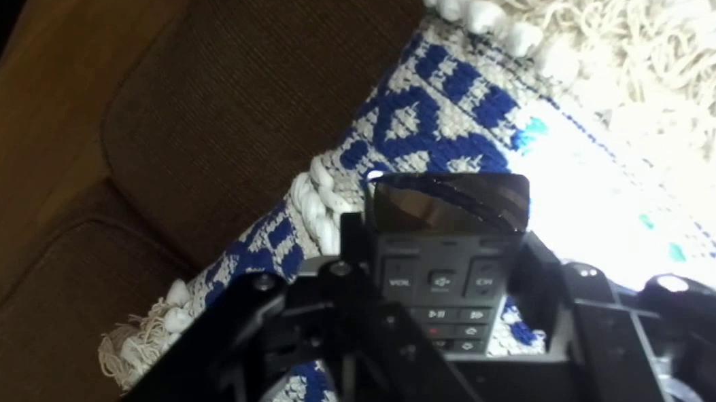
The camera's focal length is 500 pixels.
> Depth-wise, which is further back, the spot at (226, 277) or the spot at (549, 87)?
spot at (226, 277)
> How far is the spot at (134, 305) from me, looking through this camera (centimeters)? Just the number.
44.1
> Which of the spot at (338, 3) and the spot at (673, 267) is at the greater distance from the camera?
spot at (338, 3)
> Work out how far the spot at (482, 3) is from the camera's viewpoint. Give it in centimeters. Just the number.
23.2
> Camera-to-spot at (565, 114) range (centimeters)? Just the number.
23.2
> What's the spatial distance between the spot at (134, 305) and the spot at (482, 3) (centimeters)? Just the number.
37.9
